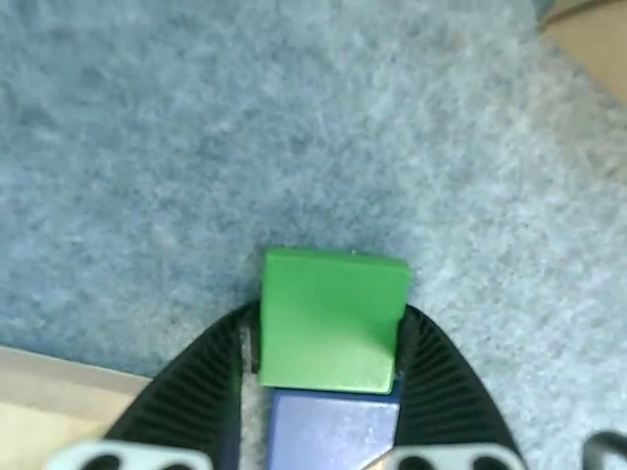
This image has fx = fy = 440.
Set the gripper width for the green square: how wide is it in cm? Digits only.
3.3
